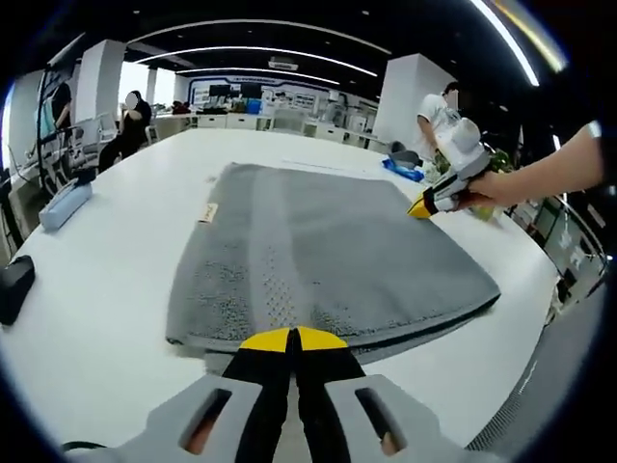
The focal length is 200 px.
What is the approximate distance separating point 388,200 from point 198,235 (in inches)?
12.61

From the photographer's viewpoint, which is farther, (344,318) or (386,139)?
(386,139)

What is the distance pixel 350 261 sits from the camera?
0.19 meters

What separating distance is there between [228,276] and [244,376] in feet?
0.32

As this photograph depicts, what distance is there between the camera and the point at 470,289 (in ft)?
0.60

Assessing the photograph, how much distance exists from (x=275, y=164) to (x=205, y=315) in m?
0.39

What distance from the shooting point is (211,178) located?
0.32 meters

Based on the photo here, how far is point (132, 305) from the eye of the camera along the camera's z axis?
10.9 centimetres

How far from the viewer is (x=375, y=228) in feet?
0.84

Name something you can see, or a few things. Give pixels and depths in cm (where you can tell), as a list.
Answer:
- grey towel [328,260]: 18.5 cm
- white bench [106,319]

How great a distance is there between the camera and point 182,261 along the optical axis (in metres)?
0.16

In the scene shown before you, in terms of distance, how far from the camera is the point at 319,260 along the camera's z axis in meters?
0.18

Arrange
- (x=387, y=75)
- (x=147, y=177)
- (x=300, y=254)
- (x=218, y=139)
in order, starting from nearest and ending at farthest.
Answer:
1. (x=300, y=254)
2. (x=147, y=177)
3. (x=218, y=139)
4. (x=387, y=75)

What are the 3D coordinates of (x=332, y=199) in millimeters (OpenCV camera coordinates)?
(48, -55, 308)

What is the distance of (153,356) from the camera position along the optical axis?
8.7 cm

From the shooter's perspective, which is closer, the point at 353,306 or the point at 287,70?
the point at 353,306

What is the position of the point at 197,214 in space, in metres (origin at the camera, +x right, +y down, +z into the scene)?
(-0.125, -0.025, 0.224)

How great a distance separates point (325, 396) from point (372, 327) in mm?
88
